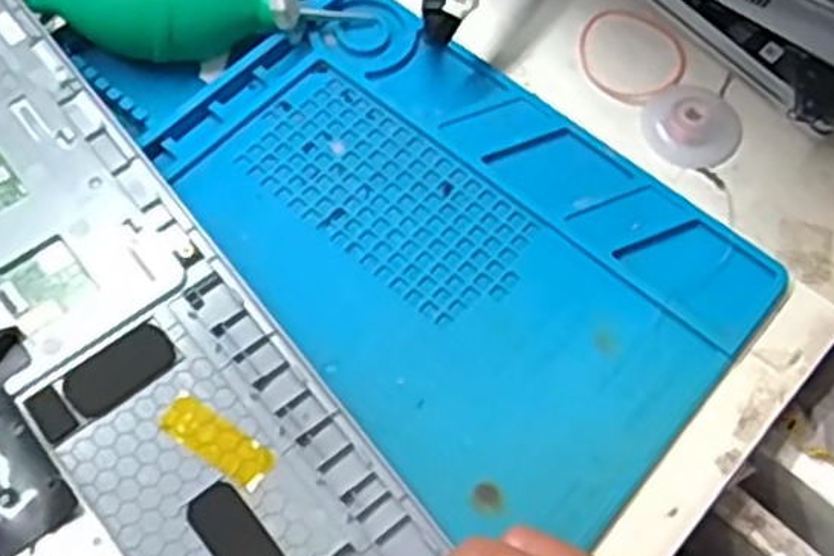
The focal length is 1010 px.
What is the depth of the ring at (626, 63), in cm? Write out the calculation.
Edge pixels: (577, 55), (687, 55)
Actual size ≈ 5.4 cm
Size in the image = 687 − 577 = 110 px
Depth = focal length × actual size / size in the image = 1010 × 5.4 / 110 = 49.6 cm
